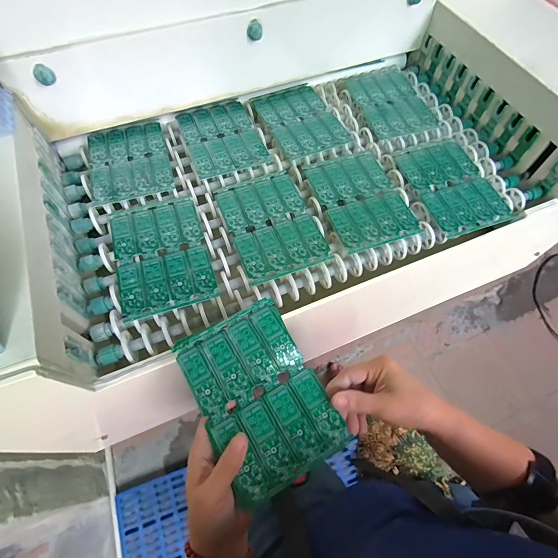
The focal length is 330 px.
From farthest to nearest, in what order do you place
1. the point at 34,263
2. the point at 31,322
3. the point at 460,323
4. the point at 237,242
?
1. the point at 460,323
2. the point at 237,242
3. the point at 34,263
4. the point at 31,322

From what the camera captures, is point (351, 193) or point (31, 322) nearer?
point (31, 322)

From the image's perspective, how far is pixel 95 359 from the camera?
40.1 centimetres

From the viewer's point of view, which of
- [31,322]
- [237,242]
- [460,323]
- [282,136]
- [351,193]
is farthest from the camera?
[460,323]

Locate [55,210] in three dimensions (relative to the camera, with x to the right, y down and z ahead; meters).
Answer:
(-0.305, -0.094, 0.464)

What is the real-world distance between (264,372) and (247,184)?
11.69 inches

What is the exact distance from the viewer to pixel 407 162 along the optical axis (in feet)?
1.772

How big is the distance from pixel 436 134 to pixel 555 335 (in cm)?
133.0

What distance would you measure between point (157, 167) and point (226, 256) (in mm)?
188

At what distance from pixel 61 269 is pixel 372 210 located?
419mm

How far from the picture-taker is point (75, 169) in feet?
1.857

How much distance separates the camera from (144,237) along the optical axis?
46.4 cm

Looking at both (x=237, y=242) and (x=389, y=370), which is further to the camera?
(x=237, y=242)

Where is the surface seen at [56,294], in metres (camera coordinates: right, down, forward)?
(-0.247, 0.018, 0.375)

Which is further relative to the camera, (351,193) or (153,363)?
(351,193)

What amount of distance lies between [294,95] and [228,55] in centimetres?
17.3

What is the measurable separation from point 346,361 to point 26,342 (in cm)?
120.8

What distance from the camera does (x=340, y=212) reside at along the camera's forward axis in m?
0.486

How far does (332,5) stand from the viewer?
63.5cm

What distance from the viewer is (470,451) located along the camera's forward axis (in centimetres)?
33.3

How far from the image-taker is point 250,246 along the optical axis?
1.495 ft

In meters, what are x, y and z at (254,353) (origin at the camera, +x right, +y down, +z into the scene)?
(-0.026, 0.081, 0.359)

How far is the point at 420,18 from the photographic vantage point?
0.619 m
